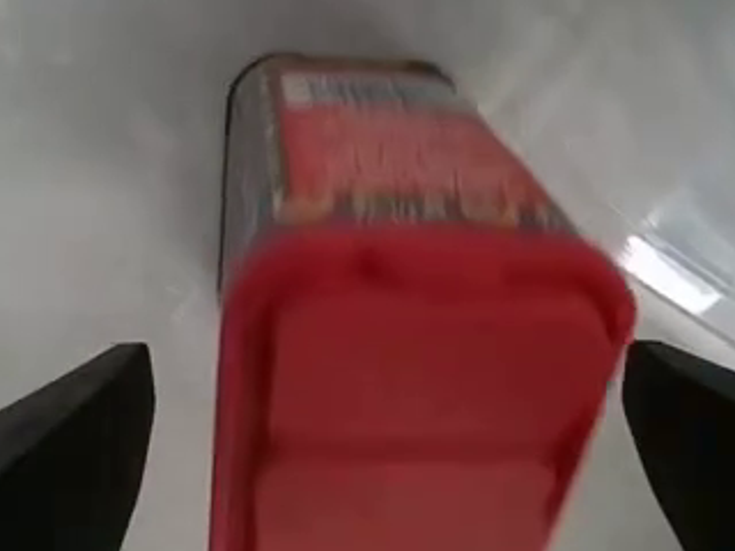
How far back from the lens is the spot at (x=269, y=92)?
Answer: 12.8cm
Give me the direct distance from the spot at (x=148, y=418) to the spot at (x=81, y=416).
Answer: 2.4cm
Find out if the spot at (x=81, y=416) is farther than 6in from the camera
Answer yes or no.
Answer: no
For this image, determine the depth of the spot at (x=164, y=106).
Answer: 14.9cm
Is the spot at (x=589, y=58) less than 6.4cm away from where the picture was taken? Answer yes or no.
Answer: no
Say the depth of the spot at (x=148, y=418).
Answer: 10.5cm
